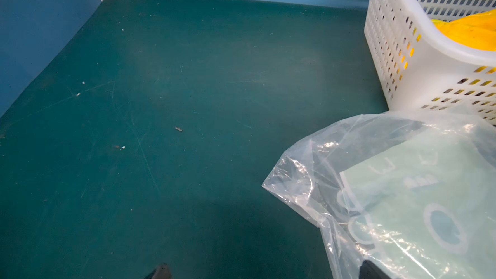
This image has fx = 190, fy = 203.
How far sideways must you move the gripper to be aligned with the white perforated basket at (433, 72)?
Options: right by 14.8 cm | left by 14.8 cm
right by 14.8 cm
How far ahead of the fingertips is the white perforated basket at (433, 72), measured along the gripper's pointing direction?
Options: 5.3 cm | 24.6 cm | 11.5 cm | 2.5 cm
11.5 cm
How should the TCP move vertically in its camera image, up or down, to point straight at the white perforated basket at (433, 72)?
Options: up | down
up
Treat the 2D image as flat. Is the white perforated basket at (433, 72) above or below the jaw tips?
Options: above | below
above
